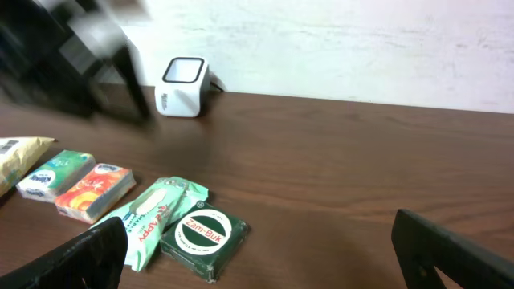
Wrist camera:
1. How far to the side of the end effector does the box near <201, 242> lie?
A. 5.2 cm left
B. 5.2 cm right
A
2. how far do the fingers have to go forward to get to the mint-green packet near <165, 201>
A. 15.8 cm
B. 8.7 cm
A
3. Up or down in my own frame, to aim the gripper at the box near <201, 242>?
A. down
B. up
A
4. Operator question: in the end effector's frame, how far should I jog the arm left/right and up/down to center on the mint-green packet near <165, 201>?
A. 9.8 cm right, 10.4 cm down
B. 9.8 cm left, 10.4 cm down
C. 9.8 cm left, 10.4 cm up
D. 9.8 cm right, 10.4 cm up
B
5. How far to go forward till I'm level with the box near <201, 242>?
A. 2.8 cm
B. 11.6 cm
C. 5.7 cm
B
